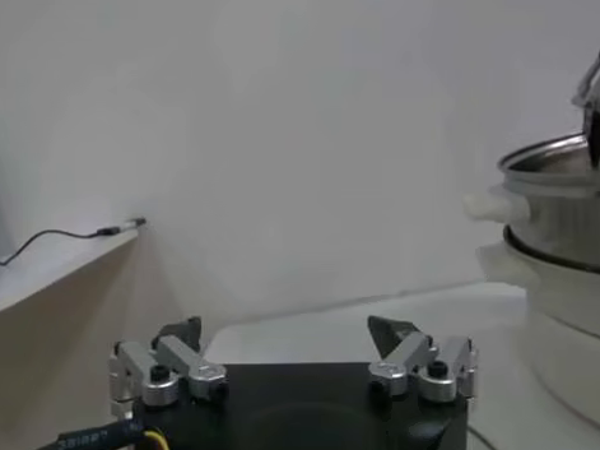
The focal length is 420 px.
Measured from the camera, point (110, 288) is 29 inches away.
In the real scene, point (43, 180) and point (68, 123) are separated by 5 inches, point to point.
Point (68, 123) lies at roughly 27 inches from the camera.
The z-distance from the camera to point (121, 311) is 30 inches.
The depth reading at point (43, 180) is 28 inches.
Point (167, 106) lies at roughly 26 inches from the camera.
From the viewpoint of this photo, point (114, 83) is 26 inches away.
